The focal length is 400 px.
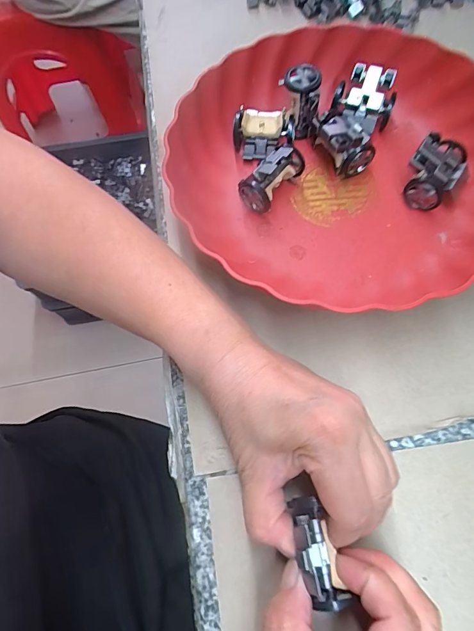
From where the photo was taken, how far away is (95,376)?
42.34 inches

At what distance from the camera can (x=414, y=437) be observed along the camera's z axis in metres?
0.242

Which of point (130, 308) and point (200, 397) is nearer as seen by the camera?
point (130, 308)

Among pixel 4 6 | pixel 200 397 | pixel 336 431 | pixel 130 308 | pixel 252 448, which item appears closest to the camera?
pixel 336 431

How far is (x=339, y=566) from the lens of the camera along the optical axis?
0.623ft

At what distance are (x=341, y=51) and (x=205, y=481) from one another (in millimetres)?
351

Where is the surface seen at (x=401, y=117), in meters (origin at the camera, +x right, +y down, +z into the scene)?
(0.140, -0.168, 0.338)

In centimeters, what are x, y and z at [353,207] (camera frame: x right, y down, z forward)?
(9.0, -8.4, 30.8)

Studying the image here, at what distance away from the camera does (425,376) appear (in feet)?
0.841

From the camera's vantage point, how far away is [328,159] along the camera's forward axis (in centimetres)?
33.1

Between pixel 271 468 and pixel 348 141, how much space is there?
237 millimetres

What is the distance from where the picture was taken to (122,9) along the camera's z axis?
0.862m

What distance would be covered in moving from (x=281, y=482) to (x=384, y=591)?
62 mm

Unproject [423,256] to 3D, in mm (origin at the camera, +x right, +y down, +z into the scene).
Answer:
(133, -42, 285)

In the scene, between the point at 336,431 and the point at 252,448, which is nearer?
the point at 336,431

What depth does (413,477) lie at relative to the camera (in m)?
0.233

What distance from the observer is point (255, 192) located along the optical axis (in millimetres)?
289

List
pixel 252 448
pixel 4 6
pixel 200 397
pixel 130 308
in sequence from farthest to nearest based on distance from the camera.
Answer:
pixel 4 6 > pixel 200 397 > pixel 130 308 > pixel 252 448

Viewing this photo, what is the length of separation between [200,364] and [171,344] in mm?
20

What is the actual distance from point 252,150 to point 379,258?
140 mm

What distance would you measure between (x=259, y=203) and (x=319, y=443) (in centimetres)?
18.5

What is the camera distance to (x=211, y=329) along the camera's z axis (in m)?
0.218

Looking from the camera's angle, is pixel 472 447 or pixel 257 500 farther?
pixel 472 447
